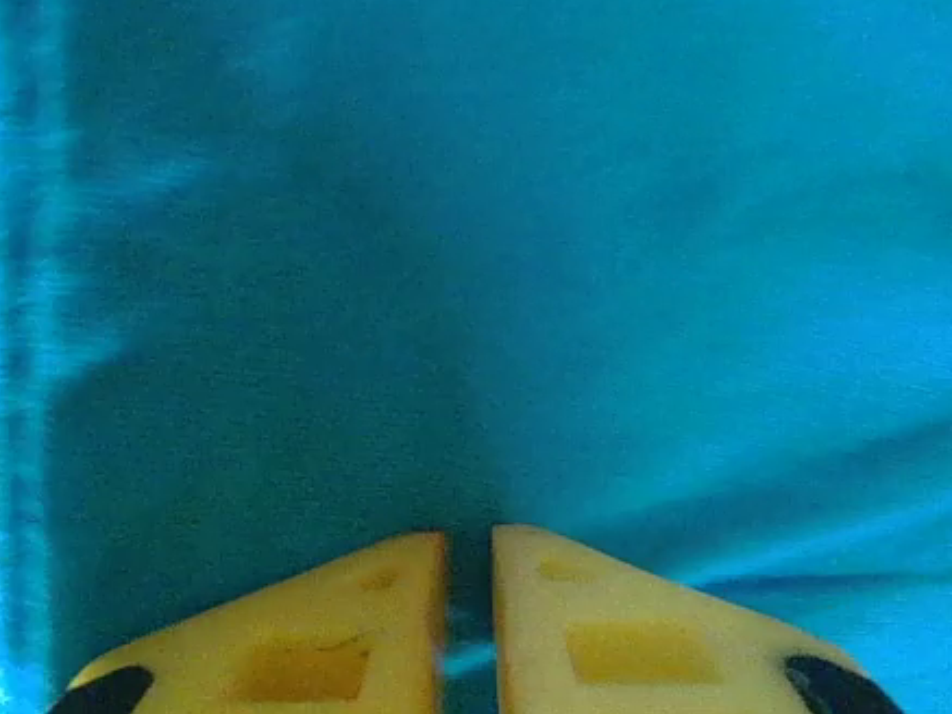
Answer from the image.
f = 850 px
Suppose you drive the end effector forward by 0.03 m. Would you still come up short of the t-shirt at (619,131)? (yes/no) No.
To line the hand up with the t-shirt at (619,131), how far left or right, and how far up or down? Right 0.015 m, up 0.046 m.
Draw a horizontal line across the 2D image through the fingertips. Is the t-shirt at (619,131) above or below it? Above.
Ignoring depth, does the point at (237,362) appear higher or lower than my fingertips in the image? Higher.
